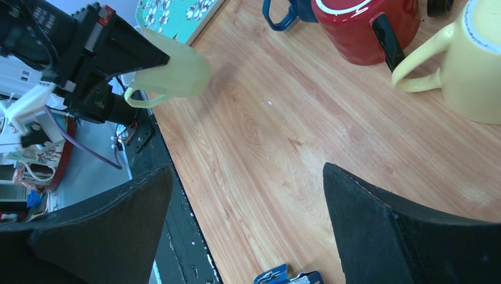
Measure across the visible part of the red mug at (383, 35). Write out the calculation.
True size ≈ 8.9 cm
Endpoints: (328, 35), (415, 35)
Size in the image = 415 - 328 = 87 px
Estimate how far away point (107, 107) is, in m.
0.513
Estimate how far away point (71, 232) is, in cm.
6.6
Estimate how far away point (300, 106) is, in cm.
32.9
